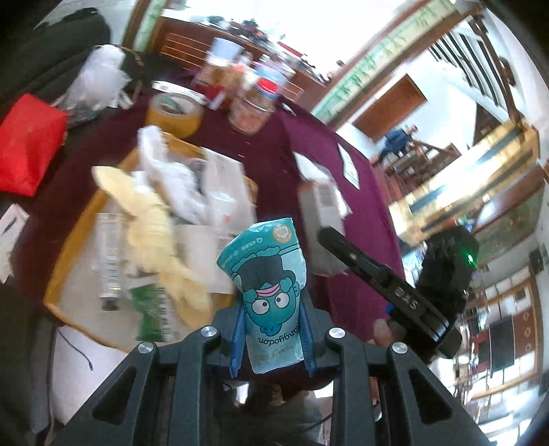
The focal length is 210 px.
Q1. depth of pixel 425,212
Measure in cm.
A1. About 187.0 centimetres

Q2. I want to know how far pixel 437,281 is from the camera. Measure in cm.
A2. About 14.4 centimetres

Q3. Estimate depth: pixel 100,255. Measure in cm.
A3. About 16.9 centimetres

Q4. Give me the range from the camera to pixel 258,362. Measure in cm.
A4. About 10.2 centimetres

